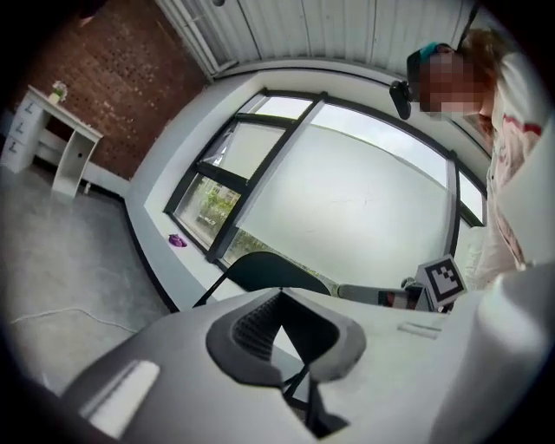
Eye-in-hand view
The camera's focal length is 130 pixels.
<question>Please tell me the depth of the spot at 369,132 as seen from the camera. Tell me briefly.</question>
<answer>Roughly 96.5 centimetres.</answer>
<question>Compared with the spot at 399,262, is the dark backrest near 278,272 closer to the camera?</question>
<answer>Yes.</answer>
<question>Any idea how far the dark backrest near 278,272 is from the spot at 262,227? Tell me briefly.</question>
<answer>roughly 55.8 centimetres</answer>
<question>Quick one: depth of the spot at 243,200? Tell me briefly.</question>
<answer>Approximately 96.1 centimetres.</answer>
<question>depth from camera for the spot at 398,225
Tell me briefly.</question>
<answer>It's about 75.9 centimetres away.</answer>
